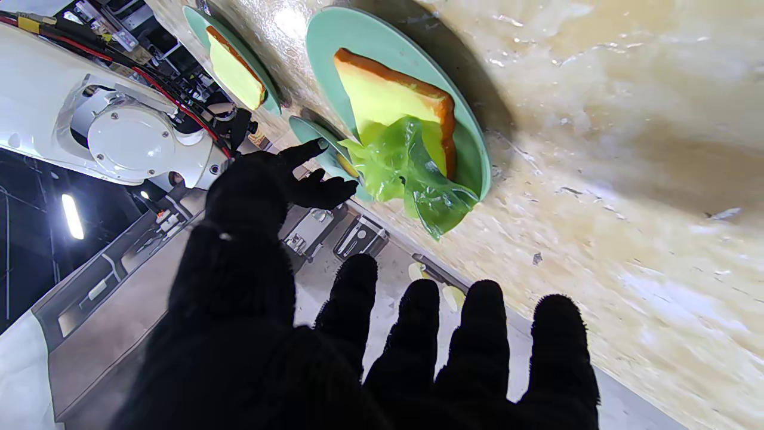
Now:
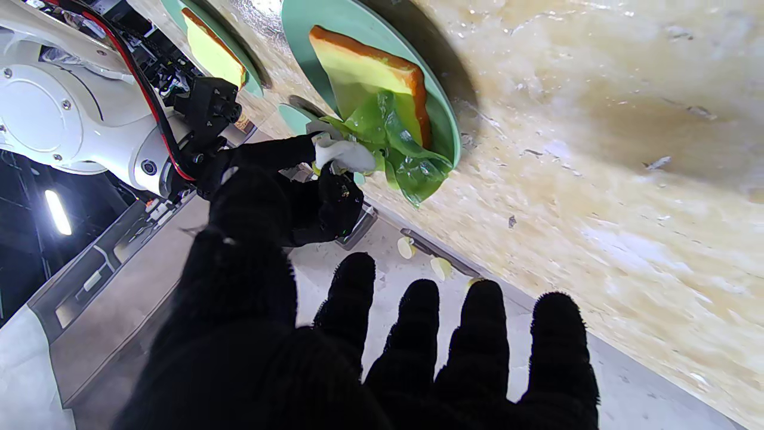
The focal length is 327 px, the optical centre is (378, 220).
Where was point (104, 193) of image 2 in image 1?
[119, 199]
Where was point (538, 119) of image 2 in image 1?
[582, 156]
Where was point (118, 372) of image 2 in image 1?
[114, 387]
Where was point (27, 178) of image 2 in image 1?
[46, 182]
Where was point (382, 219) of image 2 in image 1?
[393, 242]
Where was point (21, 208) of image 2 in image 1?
[38, 210]
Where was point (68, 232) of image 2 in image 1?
[80, 236]
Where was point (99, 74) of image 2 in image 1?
moved
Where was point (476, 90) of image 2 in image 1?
[511, 122]
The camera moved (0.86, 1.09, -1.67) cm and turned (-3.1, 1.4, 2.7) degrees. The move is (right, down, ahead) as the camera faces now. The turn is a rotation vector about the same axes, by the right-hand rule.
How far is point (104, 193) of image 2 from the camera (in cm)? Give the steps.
Same point in image 1: (119, 199)
Lens distortion: small
With the camera's turn undone = (119, 199) rotated by (3.1, -1.4, -2.7) degrees = (104, 193)
Parallax in x = 104 - 104 = 0 px, too small to triangulate
Depth: about 350.8 cm
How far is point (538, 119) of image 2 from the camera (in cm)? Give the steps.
Same point in image 1: (582, 156)
Lens distortion: small
With the camera's turn undone = (582, 156) rotated by (3.1, -1.4, -2.7) degrees = (570, 129)
Parallax in x = 570 - 538 = 32 px
Pixels from centre = 570 - 378 = 192 px
Depth = (focal length * move right - pixels from centre * move ahead) / parallax = (327 * 0.86 - 192 * (-1.67)) / 32 = (281.22 - (-320.64)) / 32 = 601.86 / 32 = 18.8 cm
